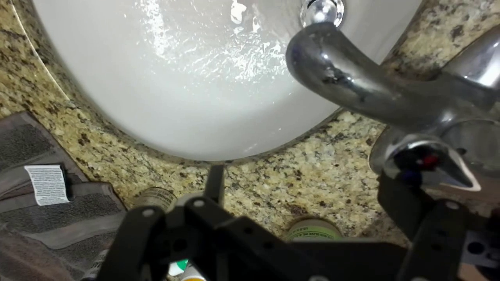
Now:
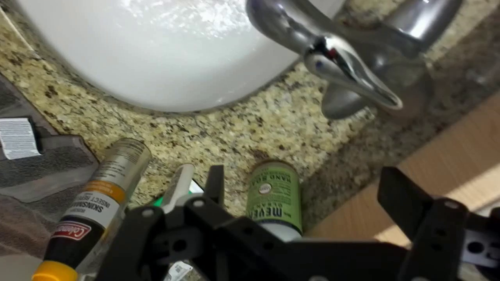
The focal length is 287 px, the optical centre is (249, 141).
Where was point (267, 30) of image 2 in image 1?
[308, 81]
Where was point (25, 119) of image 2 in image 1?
[58, 166]
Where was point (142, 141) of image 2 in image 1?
[171, 191]
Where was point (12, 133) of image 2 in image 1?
[45, 179]
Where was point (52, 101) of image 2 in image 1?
[85, 148]
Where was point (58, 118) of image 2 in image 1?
[89, 165]
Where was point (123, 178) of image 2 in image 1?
hidden
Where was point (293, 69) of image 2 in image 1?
[337, 119]
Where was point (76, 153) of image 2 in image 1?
[104, 201]
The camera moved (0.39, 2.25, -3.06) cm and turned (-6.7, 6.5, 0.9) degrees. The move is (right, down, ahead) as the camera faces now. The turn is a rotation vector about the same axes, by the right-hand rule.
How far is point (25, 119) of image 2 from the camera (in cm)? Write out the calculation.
In image 1: (58, 166)
Lens distortion: small
With the camera's turn undone = (58, 166) rotated by (6.7, -6.5, -0.9) degrees = (8, 137)
Disparity in y = 137 - 119 = 18 px
Pixels from centre = 137 - 141 = -4 px
Depth = (focal length * move down - pixels from centre * move ahead) / disparity = (287 * 2.25 - (-4) * (-3.06)) / 18 = (645.75 - 12.24) / 18 = 633.51 / 18 = 35.2 cm
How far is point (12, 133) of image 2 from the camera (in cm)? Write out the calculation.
In image 1: (45, 179)
Lens distortion: small
With the camera's turn undone = (45, 179) rotated by (6.7, -6.5, -0.9) degrees = (-6, 151)
Disparity in x = -6 - 12 = -18 px
Pixels from centre = -6 - 249 = -255 px
Depth = (focal length * move right - pixels from centre * move ahead) / disparity = (287 * 0.39 - (-255) * (-3.06)) / (-18) = (111.93 - 780.3) / (-18) = -668.37 / (-18) = 37.1 cm
